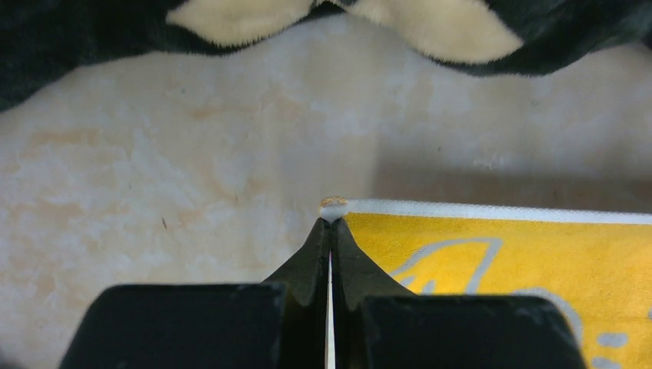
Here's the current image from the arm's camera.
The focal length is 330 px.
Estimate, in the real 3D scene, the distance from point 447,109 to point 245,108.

About 128 millimetres.

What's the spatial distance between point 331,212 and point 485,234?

About 110 millimetres.

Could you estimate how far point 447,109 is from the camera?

About 206 millimetres.

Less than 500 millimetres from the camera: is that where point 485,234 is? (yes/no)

Yes.

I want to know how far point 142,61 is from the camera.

About 212 millimetres.

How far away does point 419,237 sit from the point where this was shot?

About 199 millimetres.

